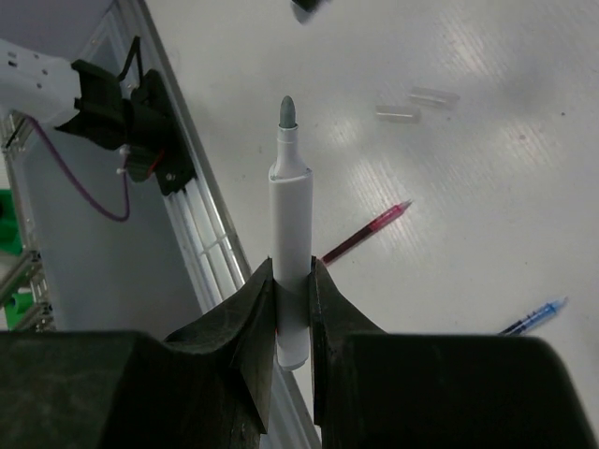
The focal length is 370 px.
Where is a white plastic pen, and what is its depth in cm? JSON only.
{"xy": [290, 175], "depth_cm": 9.9}
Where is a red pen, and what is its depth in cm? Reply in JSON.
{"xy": [394, 212], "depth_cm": 35.8}
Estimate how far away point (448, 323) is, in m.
0.330
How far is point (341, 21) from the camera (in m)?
0.400
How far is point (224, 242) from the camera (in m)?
0.482
